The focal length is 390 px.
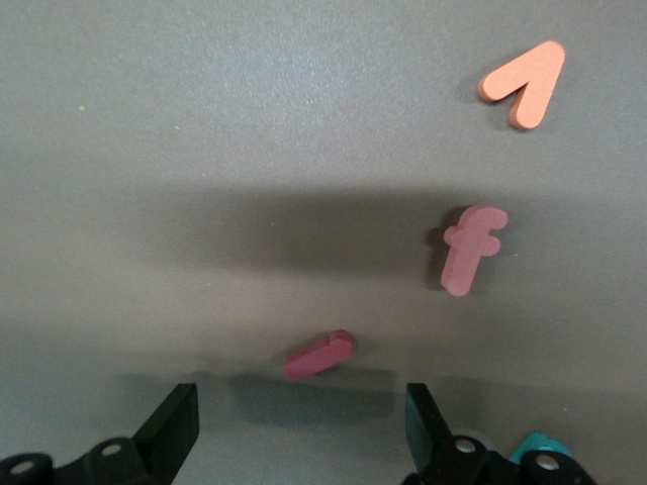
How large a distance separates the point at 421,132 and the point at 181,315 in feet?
0.368

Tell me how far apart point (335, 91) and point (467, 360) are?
0.113 meters

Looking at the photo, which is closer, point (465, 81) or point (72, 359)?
point (465, 81)

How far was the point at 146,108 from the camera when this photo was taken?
0.438 feet

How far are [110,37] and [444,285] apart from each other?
142 mm

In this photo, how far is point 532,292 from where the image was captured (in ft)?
0.482

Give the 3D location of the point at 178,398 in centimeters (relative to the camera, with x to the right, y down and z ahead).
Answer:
(-5.2, 5.4, 13.7)

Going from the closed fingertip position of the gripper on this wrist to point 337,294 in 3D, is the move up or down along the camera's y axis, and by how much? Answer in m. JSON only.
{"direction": "up", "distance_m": 0.044}

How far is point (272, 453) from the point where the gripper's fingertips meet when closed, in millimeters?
30

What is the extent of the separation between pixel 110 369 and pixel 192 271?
0.057 m

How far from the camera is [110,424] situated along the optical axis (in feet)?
0.543

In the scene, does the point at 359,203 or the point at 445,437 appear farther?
the point at 359,203

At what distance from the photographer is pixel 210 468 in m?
0.170

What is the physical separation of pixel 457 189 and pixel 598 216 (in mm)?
52

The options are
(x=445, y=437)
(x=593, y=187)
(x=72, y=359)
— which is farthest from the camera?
(x=72, y=359)

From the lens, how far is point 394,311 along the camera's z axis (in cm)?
15.0

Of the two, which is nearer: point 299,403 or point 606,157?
point 606,157

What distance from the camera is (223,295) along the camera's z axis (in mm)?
150

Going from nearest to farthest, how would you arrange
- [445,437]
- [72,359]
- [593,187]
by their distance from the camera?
1. [445,437]
2. [593,187]
3. [72,359]

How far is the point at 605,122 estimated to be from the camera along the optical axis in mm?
131

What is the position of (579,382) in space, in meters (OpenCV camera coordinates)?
(0.102, 0.054, 0.156)

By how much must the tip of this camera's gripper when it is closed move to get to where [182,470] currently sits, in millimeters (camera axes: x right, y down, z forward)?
(-53, 36, 6)

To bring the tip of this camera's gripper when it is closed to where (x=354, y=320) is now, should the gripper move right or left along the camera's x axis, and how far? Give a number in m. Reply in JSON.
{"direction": "right", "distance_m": 0.021}

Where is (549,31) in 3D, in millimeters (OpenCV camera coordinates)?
(72, -69, 125)

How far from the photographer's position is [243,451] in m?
0.167

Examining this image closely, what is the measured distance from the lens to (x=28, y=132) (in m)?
0.137

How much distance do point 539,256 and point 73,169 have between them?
17.2 centimetres
